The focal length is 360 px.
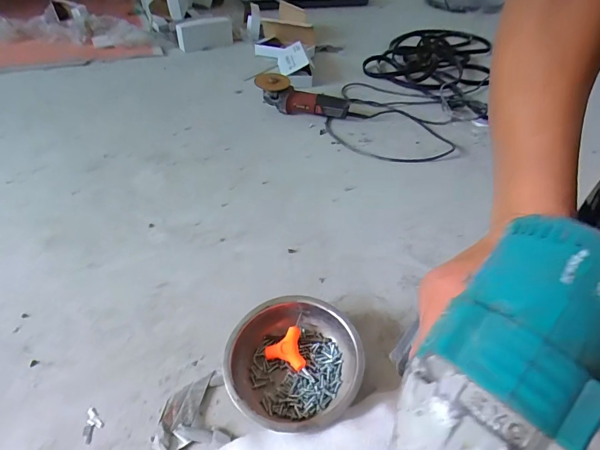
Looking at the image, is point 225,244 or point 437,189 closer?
point 225,244

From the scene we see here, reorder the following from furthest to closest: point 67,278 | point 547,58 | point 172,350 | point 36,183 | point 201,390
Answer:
point 36,183
point 67,278
point 172,350
point 201,390
point 547,58

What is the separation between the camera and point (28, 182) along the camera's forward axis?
82.5cm

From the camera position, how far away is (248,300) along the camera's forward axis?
62.1 centimetres

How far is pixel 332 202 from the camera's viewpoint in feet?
2.71

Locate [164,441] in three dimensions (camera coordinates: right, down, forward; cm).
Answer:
(-16.9, 26.9, 44.9)

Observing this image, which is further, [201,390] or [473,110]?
[473,110]

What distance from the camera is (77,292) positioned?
24.17 inches

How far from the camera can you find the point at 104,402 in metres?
0.49

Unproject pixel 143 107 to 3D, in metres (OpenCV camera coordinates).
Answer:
(-0.466, -0.350, 1.075)

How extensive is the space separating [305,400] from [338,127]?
0.77m

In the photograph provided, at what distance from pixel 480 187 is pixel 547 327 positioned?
77.2 centimetres

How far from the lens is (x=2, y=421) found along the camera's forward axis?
46.5 cm

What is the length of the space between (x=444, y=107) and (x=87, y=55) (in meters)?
1.39

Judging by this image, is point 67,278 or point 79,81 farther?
point 79,81

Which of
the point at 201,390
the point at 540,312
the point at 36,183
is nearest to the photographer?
the point at 540,312

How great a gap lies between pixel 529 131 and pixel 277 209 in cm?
58.7

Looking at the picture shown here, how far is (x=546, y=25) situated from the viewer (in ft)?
0.76

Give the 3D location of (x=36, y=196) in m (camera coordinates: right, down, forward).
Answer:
(-0.580, -0.062, 0.793)

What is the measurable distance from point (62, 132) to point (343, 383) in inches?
37.65

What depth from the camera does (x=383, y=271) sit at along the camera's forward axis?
0.67 metres

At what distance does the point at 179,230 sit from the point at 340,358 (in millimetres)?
412

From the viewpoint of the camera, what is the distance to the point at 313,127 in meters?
1.06
